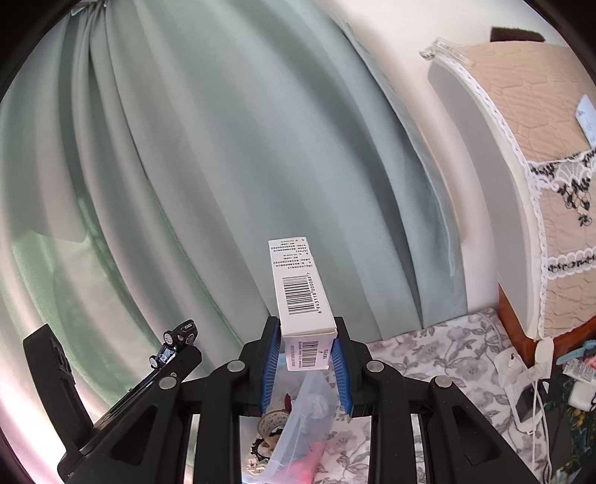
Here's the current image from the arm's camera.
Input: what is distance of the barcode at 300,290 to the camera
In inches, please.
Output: approx. 5 in
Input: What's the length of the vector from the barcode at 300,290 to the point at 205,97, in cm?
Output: approx. 48 cm
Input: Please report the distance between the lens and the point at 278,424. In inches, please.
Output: approx. 16 in
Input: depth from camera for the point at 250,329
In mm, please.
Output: approx. 599 mm
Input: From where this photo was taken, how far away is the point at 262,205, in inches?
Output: approx. 17 in
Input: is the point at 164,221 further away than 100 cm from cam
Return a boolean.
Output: false
